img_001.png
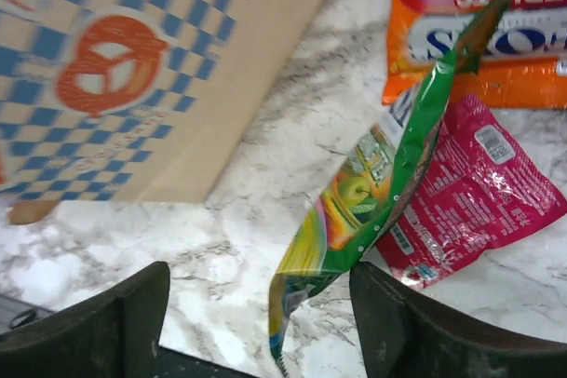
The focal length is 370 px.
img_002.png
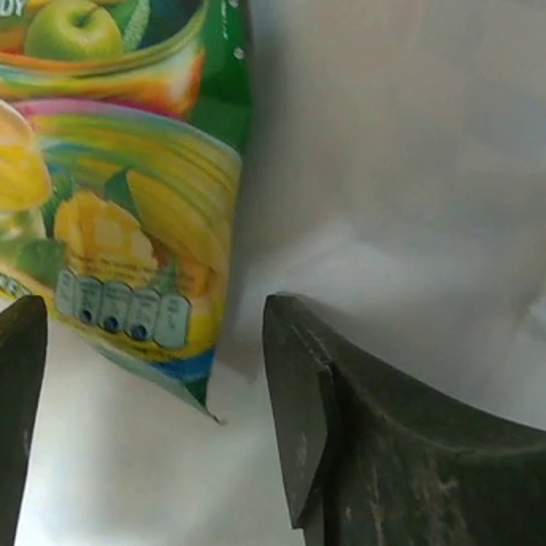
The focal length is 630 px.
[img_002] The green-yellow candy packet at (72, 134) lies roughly 2 inches from the fingertips.
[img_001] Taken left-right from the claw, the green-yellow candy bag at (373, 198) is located 2 inches right.
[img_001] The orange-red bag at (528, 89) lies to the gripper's right.
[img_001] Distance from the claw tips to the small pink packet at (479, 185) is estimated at 6 inches.
